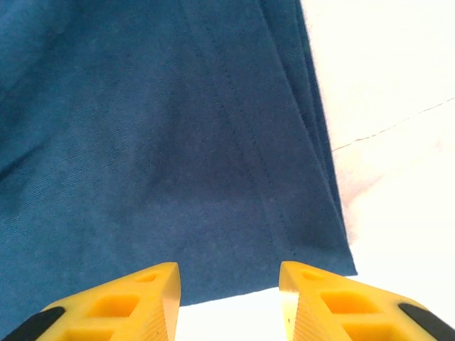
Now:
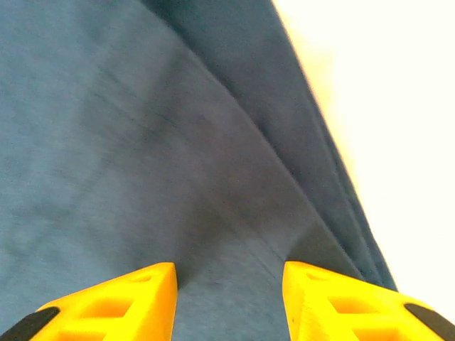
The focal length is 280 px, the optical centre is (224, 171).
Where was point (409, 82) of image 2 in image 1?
out of view
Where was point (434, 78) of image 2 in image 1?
out of view
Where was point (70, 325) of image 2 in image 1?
on the gripper
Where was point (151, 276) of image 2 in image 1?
on the gripper
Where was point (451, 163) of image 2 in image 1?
out of view
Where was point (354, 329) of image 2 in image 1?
on the gripper
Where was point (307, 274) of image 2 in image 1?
on the gripper
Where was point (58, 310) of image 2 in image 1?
on the gripper
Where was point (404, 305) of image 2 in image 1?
on the gripper
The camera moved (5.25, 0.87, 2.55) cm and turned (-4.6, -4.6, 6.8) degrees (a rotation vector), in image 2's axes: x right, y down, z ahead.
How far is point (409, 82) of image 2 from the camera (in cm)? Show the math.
In image 1: out of view, so can't triangulate
Depth by eye: about 7.3 cm
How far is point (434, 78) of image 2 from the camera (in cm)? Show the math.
In image 1: out of view, so can't triangulate
Depth by eye: about 7.2 cm
